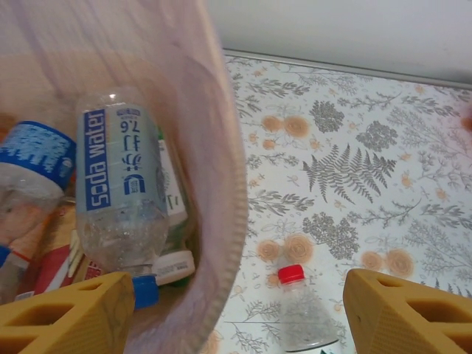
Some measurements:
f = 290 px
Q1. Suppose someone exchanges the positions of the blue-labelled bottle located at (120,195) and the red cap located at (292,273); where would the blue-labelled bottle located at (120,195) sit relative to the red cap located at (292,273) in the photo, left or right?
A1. right

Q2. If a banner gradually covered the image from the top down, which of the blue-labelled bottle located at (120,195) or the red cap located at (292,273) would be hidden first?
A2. the blue-labelled bottle

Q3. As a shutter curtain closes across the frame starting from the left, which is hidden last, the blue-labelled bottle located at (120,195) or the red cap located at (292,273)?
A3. the red cap

